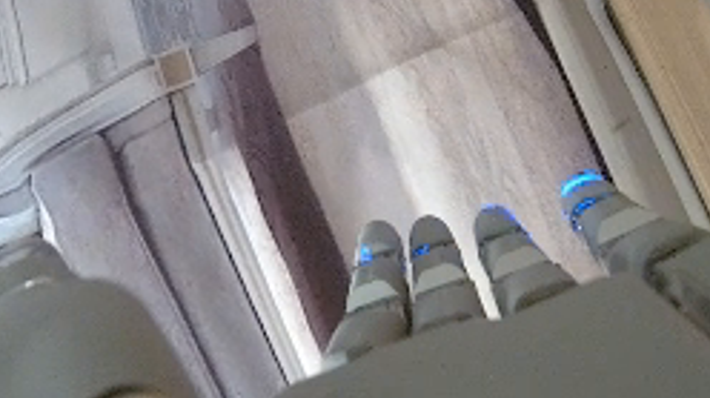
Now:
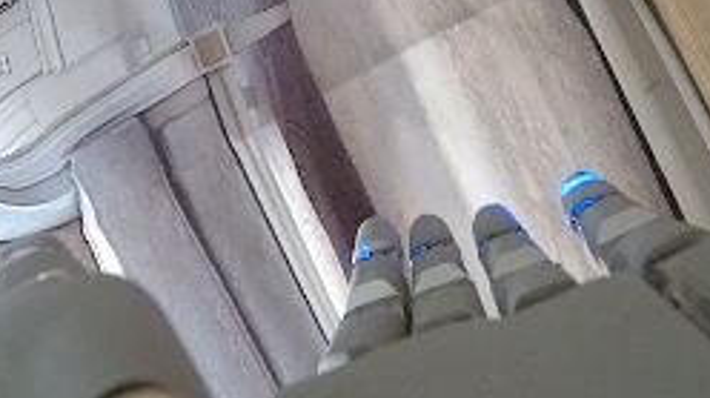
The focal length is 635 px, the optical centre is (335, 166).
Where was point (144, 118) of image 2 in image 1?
[106, 136]
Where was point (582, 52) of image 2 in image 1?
[550, 88]
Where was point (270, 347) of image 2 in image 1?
[225, 376]
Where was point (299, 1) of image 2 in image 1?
[267, 23]
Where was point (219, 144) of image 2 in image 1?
[178, 166]
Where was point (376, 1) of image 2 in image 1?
[344, 26]
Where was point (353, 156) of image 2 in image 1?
[314, 183]
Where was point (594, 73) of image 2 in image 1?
[561, 109]
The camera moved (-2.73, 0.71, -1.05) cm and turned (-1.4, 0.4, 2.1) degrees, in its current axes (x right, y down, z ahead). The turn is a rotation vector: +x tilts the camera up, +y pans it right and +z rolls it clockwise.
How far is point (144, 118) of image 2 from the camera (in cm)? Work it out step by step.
Same point in image 1: (106, 136)
Lens distortion: small
Corrected for the turn = (106, 136) rotated by (1.4, -0.4, -2.1) degrees = (99, 129)
Parallax in x = 99 - 144 = -45 px
Pixels from centre = 99 - 335 = -236 px
Depth = (focal length * move right - pixels from centre * move ahead) / parallax = (635 * (-2.73) - (-236) * (-1.05)) / (-45) = (-1733.55 - 247.8) / (-45) = -1981.35 / (-45) = 44.0 cm
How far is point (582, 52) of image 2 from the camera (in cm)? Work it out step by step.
Same point in image 1: (550, 88)
Lens distortion: small, but non-square pixels can throw off triangulation
Depth by eye: about 39.1 cm
